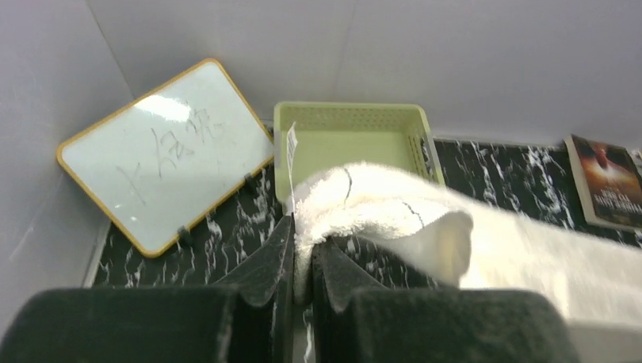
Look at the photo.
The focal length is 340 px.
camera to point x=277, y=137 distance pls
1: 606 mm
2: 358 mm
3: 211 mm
1
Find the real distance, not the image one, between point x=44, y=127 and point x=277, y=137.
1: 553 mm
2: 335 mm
2
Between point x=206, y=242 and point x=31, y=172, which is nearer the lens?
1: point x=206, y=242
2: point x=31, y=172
2
